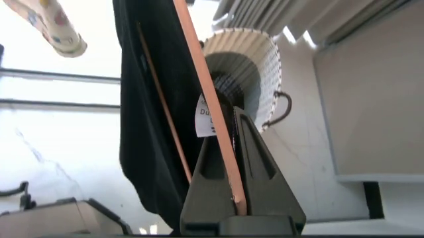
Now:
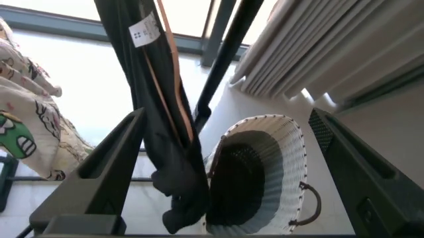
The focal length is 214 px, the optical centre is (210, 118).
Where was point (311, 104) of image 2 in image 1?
[292, 46]
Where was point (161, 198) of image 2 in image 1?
hidden
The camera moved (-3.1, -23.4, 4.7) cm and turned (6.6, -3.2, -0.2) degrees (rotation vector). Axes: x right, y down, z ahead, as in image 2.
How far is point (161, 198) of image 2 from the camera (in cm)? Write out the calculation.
In image 1: hidden, so can't triangulate
Depth by eye ≈ 109.3 cm
